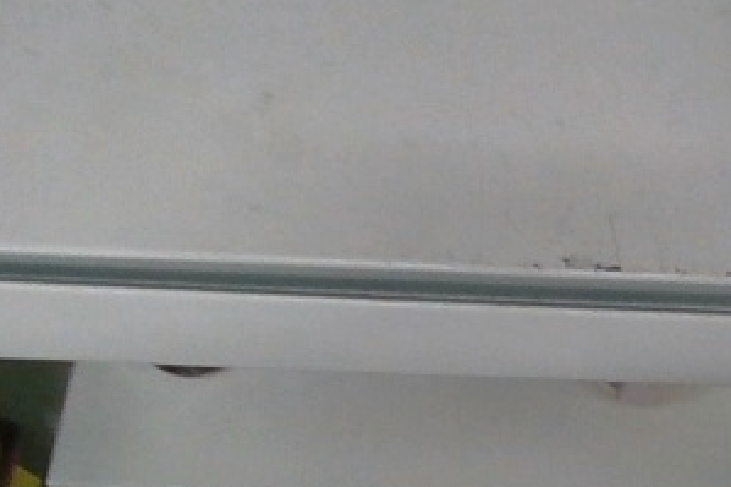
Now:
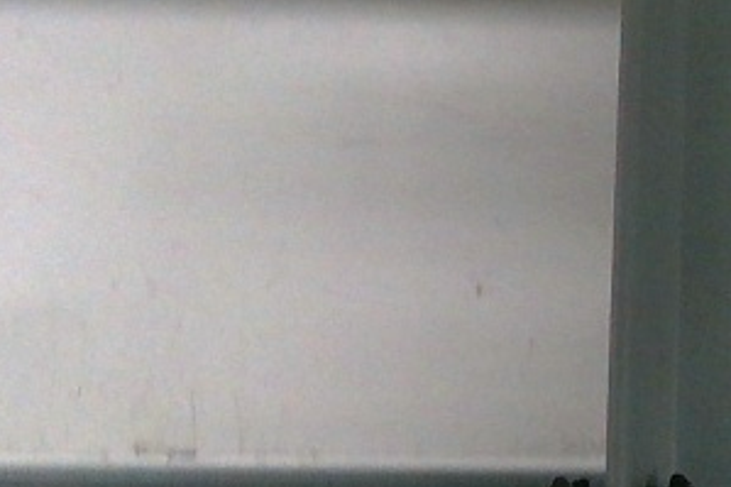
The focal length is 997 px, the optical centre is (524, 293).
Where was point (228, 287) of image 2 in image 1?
[632, 129]
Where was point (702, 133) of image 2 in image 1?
out of view
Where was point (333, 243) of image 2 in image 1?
[724, 95]
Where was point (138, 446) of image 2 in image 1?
[567, 260]
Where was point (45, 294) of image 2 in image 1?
[465, 129]
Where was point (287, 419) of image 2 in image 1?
[699, 243]
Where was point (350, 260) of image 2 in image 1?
out of view
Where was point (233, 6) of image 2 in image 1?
out of view
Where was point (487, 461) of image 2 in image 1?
out of view
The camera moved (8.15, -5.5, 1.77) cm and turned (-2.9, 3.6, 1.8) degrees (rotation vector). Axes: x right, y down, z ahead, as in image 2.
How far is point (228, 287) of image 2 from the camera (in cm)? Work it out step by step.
In image 1: (632, 129)
Lens distortion: small
Corrected for the turn = (632, 129) rotated by (2.9, -3.6, -1.8) degrees = (564, 75)
Disparity in x = 564 - 228 = 336 px
Pixels from centre = 564 - 524 = 40 px
Depth = (focal length * move right - pixels from centre * move ahead) / disparity = (997 * 8.15 - 40 * 1.77) / 336 = (8125.55 - 70.8) / 336 = 8054.75 / 336 = 24.0 cm
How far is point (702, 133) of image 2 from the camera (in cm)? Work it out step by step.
In image 1: out of view, so can't triangulate
Estimated depth ≈ 12.3 cm
